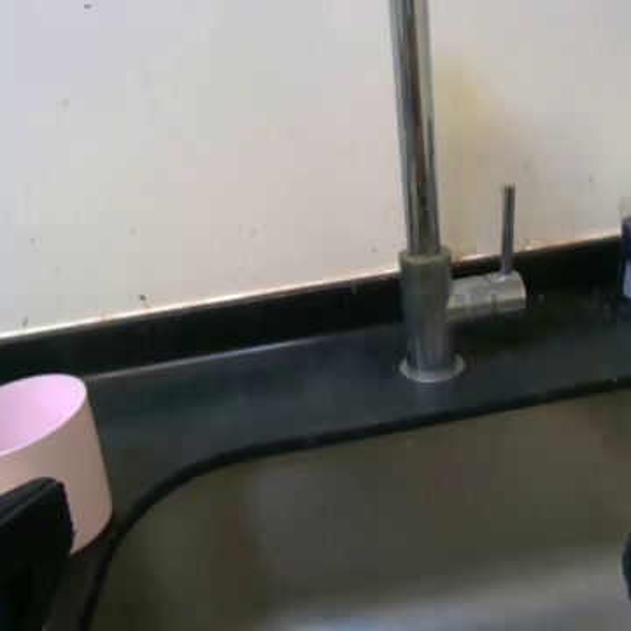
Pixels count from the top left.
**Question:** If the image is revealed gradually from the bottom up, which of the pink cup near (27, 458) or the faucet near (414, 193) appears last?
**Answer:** The faucet

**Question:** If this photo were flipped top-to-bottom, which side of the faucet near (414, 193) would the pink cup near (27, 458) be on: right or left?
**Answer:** Left

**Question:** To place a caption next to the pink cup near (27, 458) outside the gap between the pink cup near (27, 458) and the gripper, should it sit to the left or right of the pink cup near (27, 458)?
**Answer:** Left

